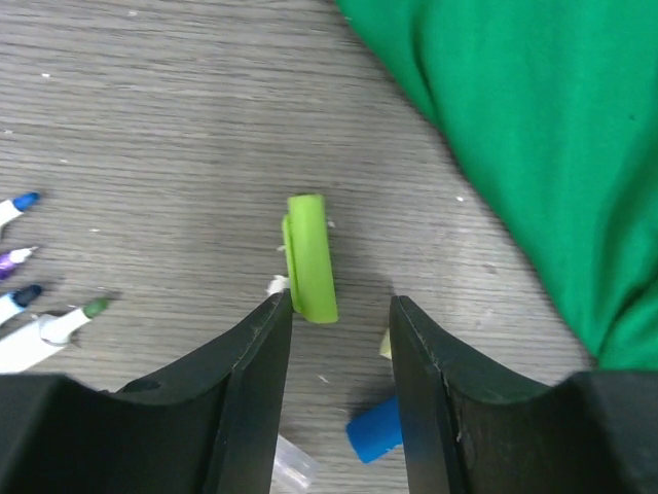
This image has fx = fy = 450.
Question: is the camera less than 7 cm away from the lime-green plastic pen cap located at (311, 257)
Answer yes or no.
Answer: no

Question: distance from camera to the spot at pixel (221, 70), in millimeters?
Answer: 141 mm

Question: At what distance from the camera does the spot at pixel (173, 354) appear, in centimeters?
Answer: 15.5 cm

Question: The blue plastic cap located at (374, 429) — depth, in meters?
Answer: 0.150 m

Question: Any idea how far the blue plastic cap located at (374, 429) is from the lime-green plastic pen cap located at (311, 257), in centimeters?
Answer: 6.3 cm

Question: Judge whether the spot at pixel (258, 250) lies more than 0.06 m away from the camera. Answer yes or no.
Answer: yes

